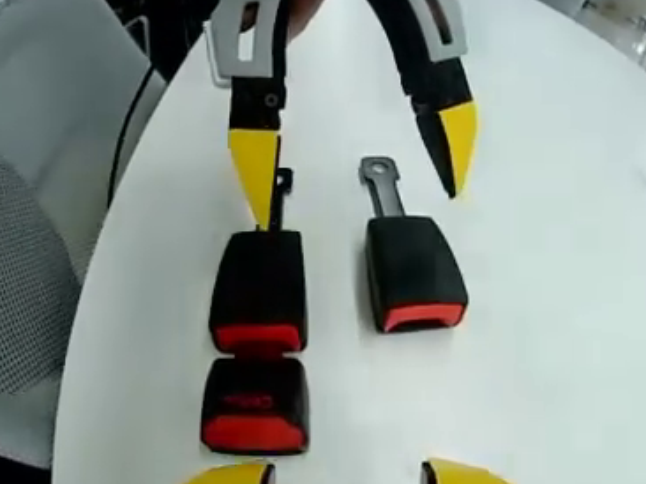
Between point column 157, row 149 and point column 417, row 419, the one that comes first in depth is point column 417, row 419.
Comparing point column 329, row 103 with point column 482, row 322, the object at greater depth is point column 329, row 103.
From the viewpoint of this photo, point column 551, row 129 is 14.8 in away.
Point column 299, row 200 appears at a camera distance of 11.1 in.
